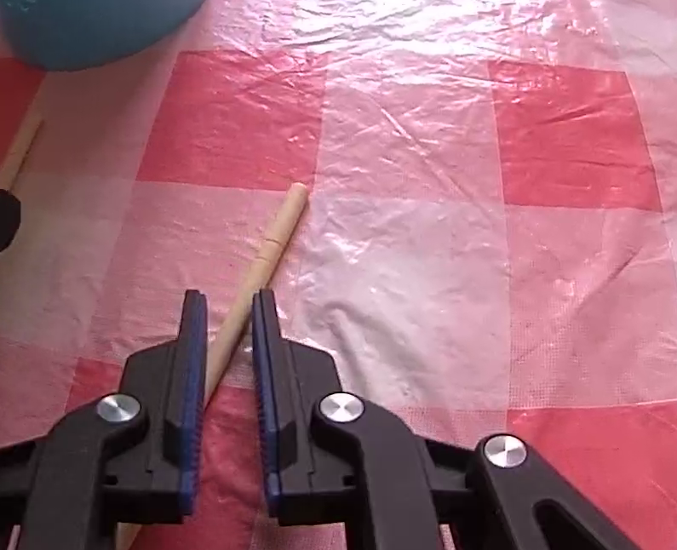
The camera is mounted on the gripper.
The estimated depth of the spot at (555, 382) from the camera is 12.4 centimeters.
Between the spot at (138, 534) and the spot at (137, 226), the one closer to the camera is the spot at (138, 534).
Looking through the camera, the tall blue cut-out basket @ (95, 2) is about 14.4 centimeters away.
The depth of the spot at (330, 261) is 14.0 centimeters.
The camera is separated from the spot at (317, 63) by 16.7 centimeters.
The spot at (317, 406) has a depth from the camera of 8.4 centimeters.
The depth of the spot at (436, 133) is 15.5 centimeters.
